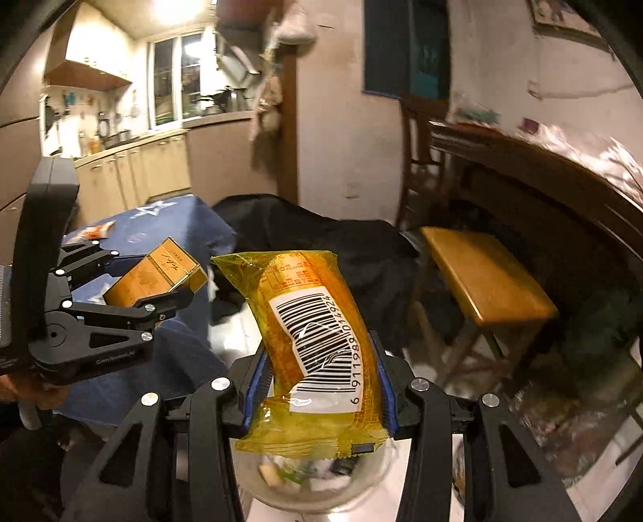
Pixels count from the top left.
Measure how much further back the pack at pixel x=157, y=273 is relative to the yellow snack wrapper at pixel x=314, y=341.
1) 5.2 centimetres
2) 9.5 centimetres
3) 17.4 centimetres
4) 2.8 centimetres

2

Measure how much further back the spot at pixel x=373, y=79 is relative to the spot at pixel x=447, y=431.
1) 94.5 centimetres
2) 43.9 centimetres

1

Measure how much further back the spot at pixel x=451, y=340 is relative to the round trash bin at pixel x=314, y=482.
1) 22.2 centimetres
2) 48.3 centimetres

2

